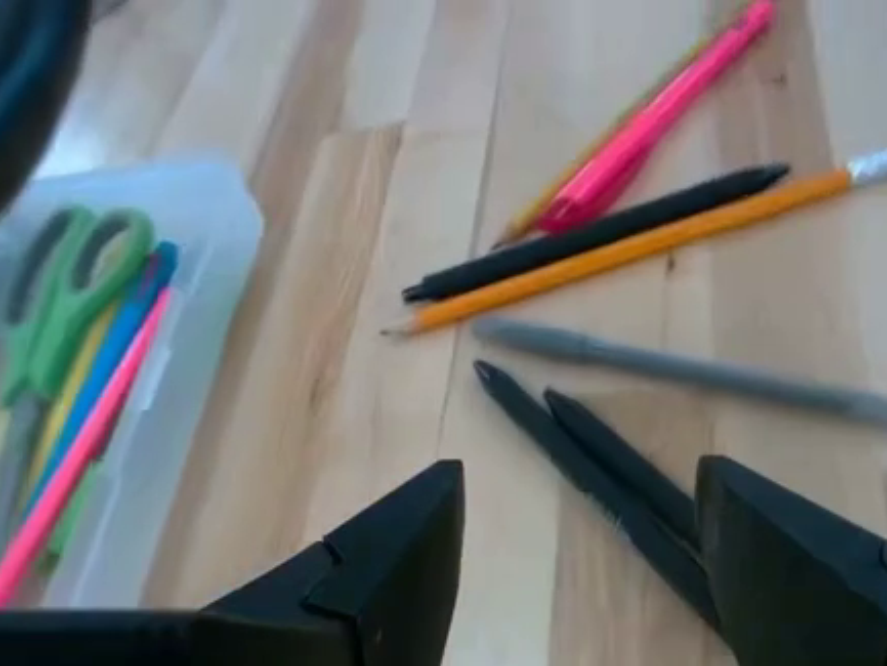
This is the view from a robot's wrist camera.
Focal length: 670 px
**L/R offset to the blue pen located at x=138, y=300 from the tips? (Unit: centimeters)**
17.1 cm to the left

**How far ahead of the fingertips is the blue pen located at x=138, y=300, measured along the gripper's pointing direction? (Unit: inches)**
Roughly 6.8 in

